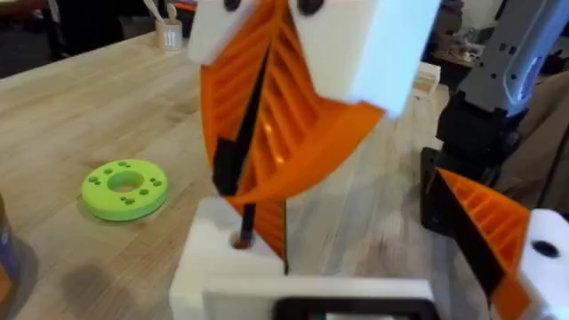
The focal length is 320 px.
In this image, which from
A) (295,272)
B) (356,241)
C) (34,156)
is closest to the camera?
(295,272)

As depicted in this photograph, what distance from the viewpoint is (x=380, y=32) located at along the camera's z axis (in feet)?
0.322

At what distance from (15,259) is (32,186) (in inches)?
5.75

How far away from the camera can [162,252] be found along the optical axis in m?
0.335

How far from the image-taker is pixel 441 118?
1.340ft

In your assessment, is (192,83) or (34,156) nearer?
(34,156)

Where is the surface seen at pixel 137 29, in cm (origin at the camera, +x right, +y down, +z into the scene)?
(-102.5, -94.6, 229.3)

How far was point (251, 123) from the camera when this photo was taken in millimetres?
150

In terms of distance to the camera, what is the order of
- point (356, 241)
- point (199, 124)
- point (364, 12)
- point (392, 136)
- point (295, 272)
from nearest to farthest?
point (364, 12) → point (295, 272) → point (356, 241) → point (199, 124) → point (392, 136)

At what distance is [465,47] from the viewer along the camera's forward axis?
182.2 cm

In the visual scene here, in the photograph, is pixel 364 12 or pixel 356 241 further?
pixel 356 241

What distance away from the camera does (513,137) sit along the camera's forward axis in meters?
0.383

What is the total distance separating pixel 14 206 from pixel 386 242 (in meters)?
0.424

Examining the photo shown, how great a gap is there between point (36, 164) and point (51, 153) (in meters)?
0.025

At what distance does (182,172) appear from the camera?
0.438 m

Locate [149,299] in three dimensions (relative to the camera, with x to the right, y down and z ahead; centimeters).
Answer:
(-12.0, 12.3, 29.4)

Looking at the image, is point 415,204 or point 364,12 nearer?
point 364,12

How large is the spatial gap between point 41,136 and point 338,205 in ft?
1.395

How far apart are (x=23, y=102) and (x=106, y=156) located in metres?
0.206

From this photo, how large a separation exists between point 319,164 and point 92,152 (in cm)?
42.2

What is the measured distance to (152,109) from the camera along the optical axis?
0.556 metres

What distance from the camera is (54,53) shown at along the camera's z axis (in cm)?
238.7

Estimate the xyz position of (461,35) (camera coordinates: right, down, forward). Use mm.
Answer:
(1068, -761, 1921)
